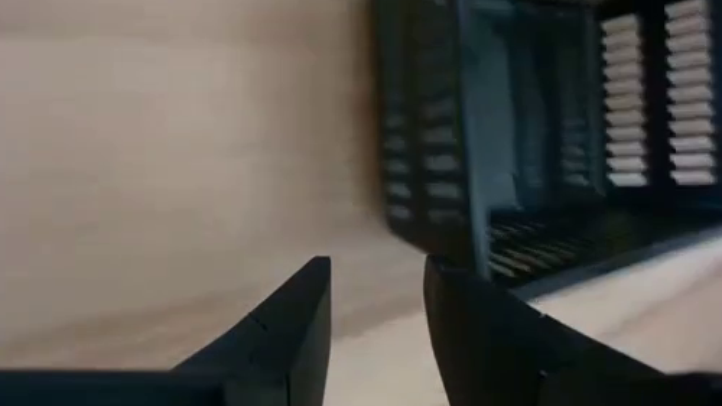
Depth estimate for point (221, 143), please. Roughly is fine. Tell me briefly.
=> The camera is 13 centimeters from point (221, 143).
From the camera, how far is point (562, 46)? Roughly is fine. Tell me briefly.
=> 21 centimeters or so.
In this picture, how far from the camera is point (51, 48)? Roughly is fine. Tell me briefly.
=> Depth: 11 centimeters.
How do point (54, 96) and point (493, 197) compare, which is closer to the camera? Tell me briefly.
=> Looks like point (54, 96).
